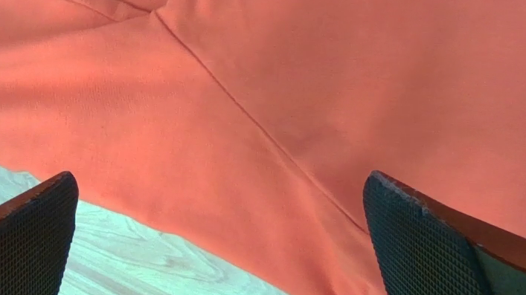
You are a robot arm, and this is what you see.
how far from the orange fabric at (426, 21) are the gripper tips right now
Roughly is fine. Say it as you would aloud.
one hundred four millimetres
